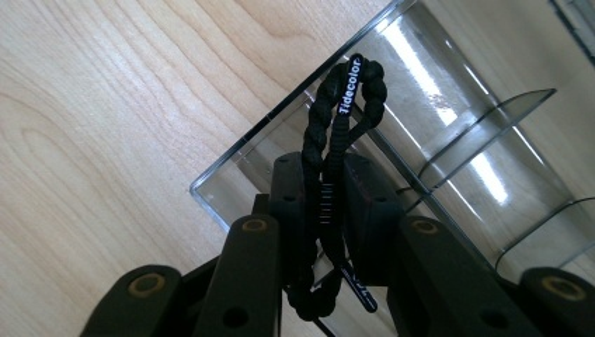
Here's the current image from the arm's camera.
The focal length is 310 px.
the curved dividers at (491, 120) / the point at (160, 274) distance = 14.5 centimetres.
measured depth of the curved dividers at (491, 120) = 13.7 centimetres.
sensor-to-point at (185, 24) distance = 13.5 centimetres.
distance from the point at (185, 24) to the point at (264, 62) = 3.8 centimetres.
